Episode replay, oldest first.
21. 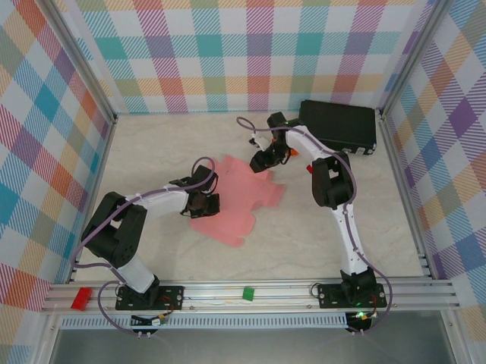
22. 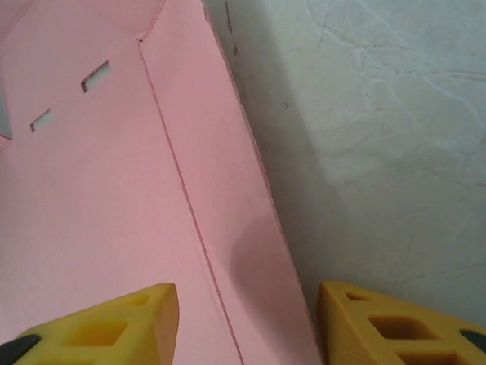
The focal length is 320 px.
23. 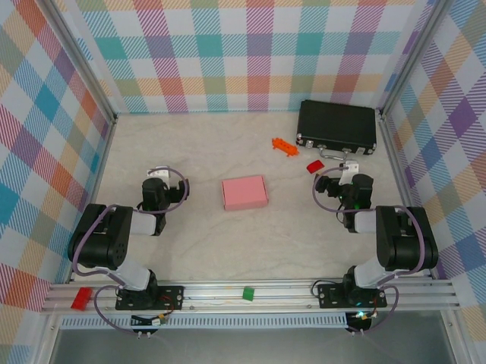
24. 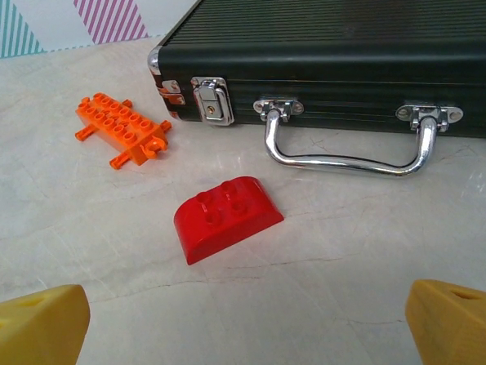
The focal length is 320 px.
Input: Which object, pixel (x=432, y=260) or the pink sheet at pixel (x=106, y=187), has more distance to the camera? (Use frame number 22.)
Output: The pink sheet at pixel (x=106, y=187)
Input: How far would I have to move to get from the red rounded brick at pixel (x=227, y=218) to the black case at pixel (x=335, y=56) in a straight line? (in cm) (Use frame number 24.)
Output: 11.6 cm
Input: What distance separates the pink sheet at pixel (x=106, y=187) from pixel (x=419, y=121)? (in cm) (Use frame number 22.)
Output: 11.7 cm
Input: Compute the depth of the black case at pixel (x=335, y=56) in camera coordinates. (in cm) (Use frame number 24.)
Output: 19.2 cm
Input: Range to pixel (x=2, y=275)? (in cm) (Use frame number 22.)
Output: 19.1 cm
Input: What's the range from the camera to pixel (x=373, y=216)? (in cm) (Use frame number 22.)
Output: 8.7 cm
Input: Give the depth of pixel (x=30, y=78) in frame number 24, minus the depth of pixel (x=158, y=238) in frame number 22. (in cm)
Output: 27.8 cm
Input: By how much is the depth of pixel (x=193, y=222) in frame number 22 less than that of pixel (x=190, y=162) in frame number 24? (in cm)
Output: 13.4 cm
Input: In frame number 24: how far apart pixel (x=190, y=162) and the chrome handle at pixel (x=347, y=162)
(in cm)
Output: 11.5 cm
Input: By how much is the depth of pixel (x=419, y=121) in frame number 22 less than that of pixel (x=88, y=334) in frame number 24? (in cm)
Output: 9.3 cm
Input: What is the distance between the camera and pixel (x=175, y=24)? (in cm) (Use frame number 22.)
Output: 10.6 cm
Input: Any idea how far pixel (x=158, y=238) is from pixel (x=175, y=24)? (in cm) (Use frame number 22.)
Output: 7.7 cm
